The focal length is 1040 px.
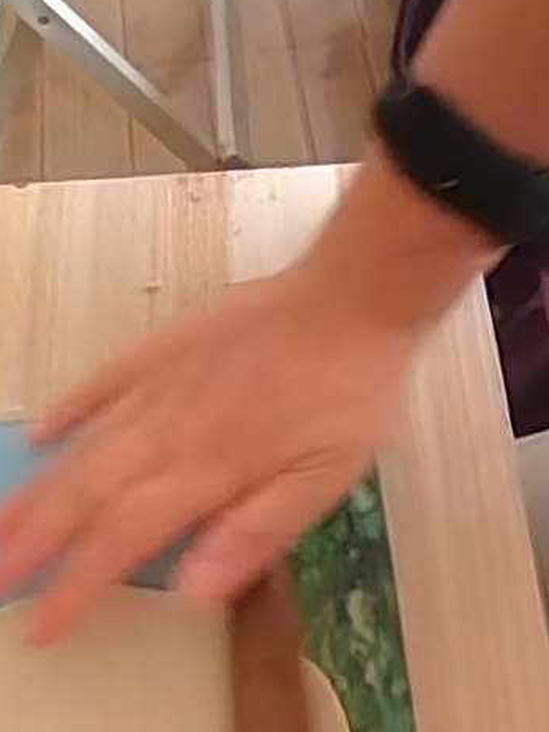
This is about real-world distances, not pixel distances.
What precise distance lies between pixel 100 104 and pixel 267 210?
3.247 feet

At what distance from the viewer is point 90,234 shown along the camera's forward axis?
437 mm

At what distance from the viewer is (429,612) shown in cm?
35.6

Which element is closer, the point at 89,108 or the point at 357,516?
the point at 357,516

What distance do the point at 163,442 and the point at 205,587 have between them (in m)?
0.048

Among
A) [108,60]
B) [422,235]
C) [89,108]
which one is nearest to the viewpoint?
[422,235]

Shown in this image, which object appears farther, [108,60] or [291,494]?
[108,60]

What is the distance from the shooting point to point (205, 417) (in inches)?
13.36

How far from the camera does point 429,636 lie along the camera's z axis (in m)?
0.354

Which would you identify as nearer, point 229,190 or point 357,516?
point 357,516

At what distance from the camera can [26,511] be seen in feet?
1.134

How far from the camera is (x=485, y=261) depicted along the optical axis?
0.331 m

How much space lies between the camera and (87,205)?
44.3cm

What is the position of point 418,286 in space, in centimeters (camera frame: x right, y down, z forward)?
(4.5, -2.5, 32.7)

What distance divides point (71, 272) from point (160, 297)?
1.53 inches

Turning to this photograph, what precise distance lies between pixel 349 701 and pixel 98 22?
1.155 metres

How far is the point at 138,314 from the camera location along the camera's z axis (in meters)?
0.415

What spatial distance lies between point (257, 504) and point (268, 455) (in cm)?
1.6

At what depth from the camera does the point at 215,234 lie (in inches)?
17.14

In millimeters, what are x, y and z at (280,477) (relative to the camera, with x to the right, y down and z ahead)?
(1, 34, 328)

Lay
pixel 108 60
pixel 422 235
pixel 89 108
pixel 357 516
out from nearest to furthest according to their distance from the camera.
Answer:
pixel 422 235, pixel 357 516, pixel 108 60, pixel 89 108

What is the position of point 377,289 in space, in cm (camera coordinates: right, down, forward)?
(3.2, -2.4, 32.7)
